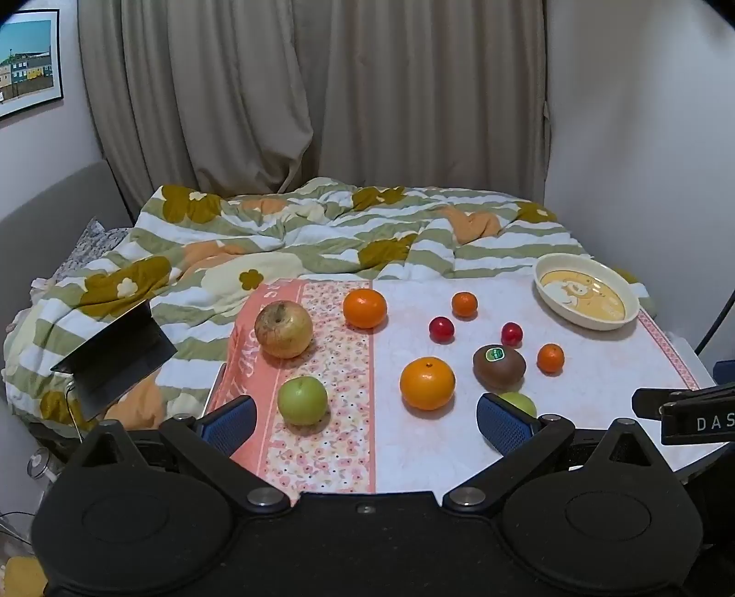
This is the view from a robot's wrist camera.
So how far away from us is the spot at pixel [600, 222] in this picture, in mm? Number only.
1053
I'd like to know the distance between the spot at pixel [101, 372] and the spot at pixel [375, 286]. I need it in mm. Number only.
708
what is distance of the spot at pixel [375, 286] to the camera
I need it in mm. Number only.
546
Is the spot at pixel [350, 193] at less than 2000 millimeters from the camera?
yep
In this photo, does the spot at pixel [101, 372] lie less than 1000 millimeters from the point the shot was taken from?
yep
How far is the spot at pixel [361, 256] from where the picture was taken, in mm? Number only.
958
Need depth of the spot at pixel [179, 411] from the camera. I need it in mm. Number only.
626
